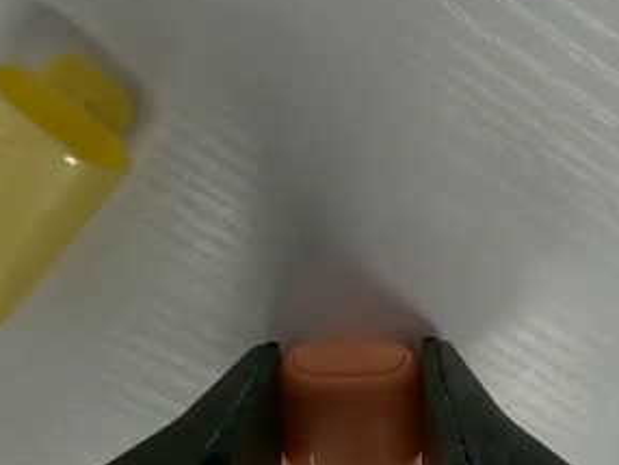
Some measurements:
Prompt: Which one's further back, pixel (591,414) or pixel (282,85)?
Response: It's pixel (591,414).

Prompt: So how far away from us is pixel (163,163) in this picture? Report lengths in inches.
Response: Pixel (163,163) sits about 5.6 inches away.

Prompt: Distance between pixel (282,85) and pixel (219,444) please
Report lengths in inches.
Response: approx 2.4 inches

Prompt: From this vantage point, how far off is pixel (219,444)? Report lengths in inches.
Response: It's about 3.8 inches away.

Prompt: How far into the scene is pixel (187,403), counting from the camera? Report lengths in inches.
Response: Roughly 6.4 inches.

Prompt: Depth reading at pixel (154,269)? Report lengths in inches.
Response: I'd say 6.0 inches.

